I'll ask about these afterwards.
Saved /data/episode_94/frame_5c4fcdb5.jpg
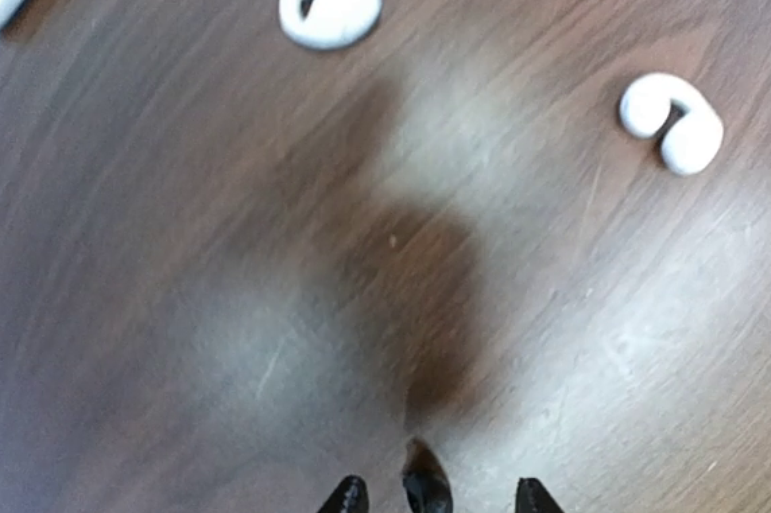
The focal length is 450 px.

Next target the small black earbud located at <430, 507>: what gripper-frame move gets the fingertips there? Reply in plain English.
Seen from the gripper's frame, the fingertips reach the small black earbud located at <430, 507> by moving 0.3 centimetres left, 2.5 centimetres down and 1.6 centimetres forward.

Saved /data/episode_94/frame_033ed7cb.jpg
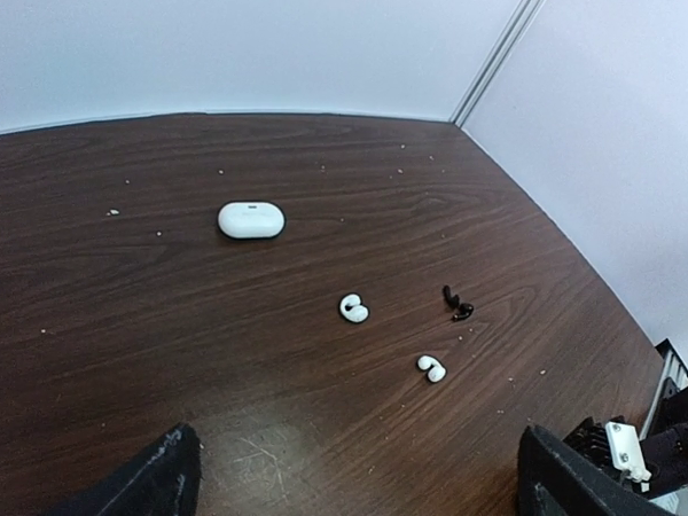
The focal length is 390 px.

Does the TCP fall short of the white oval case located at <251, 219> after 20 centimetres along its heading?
Yep.

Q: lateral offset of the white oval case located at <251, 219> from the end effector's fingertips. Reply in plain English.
To line the gripper up with the white oval case located at <251, 219>, it needs to move 10.5 centimetres left.

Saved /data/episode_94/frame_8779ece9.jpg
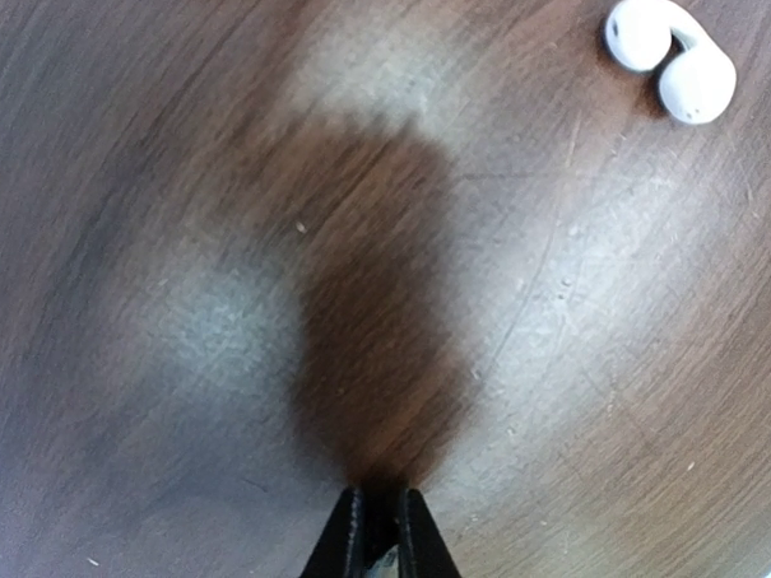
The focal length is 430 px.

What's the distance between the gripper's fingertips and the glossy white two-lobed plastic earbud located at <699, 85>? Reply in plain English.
The distance separating the glossy white two-lobed plastic earbud located at <699, 85> from the fingertips is 11.3 centimetres.

